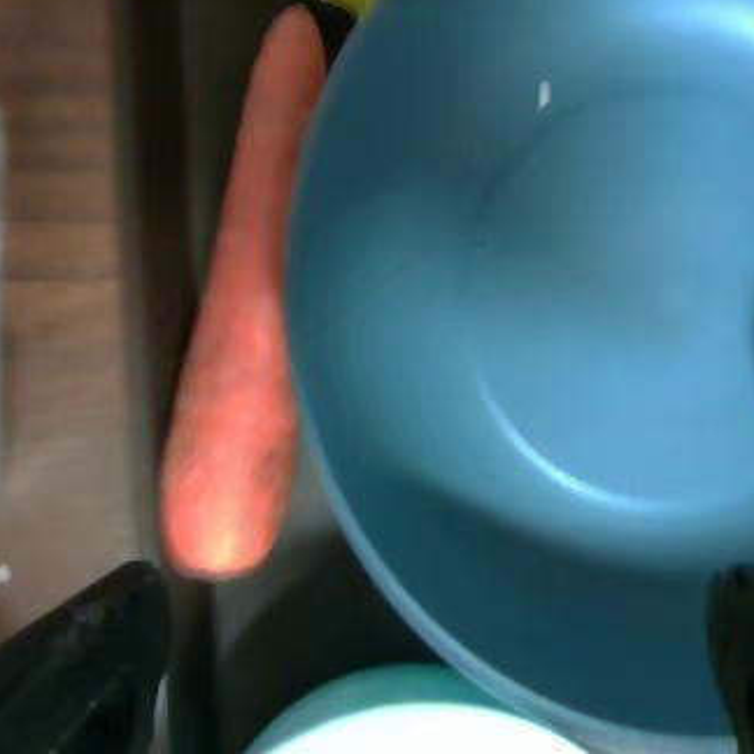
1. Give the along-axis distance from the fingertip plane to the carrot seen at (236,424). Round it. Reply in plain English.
Approximately 7 centimetres.
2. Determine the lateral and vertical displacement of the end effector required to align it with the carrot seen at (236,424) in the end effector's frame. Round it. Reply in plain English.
It's 5 centimetres to the left and 2 centimetres down in the gripper's frame.
